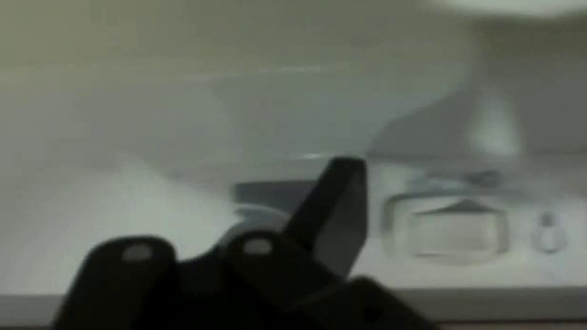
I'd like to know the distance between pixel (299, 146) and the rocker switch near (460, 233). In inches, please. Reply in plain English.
Taking depth into account, pixel (299, 146) and the rocker switch near (460, 233) are 1.7 in apart.

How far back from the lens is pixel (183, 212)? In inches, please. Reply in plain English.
In camera coordinates, pixel (183, 212) has a depth of 6.7 in.

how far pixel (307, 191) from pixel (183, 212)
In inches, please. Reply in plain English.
The actual distance between pixel (307, 191) and pixel (183, 212) is close to 1.2 in.

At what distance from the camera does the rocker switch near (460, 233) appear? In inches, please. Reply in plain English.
The range from the camera to the rocker switch near (460, 233) is 6.1 in.

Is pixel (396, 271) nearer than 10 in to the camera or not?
yep

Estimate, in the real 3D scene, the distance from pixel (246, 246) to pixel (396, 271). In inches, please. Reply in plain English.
The actual distance between pixel (246, 246) and pixel (396, 271) is close to 2.1 in.

